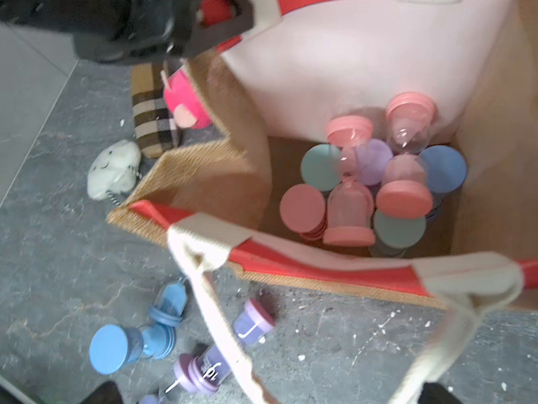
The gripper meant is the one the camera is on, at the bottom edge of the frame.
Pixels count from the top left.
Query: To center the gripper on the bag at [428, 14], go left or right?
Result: Right.
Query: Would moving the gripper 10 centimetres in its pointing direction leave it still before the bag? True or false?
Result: True.
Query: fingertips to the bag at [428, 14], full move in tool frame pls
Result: Right: 10.0 centimetres / up: 10.1 centimetres / forward: 19.0 centimetres.
